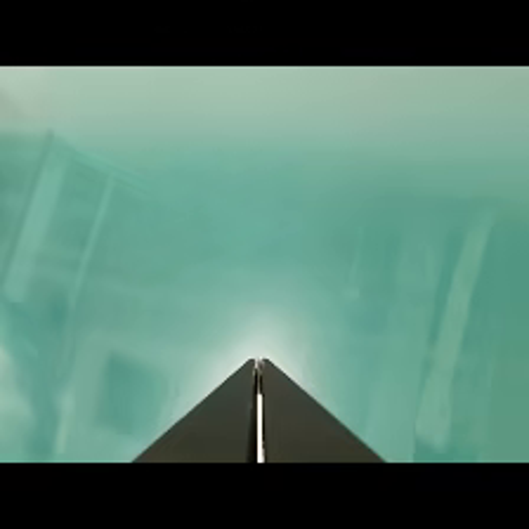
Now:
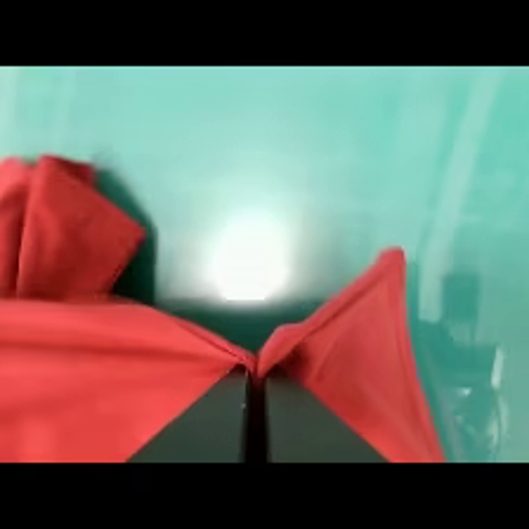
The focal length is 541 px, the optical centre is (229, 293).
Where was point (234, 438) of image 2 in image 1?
on the gripper
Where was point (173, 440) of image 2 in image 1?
on the gripper
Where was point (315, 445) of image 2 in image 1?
on the gripper
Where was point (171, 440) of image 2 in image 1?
on the gripper
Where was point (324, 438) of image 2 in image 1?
on the gripper
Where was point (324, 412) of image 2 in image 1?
on the gripper
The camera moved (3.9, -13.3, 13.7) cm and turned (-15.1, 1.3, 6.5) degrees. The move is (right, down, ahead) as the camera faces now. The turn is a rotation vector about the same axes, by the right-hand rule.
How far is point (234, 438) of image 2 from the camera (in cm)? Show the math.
Same point in image 1: it moves with the camera, so can't triangulate
Estimated depth: about 11.2 cm
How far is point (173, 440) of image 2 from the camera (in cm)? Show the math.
Same point in image 1: it moves with the camera, so can't triangulate
Estimated depth: about 11.3 cm
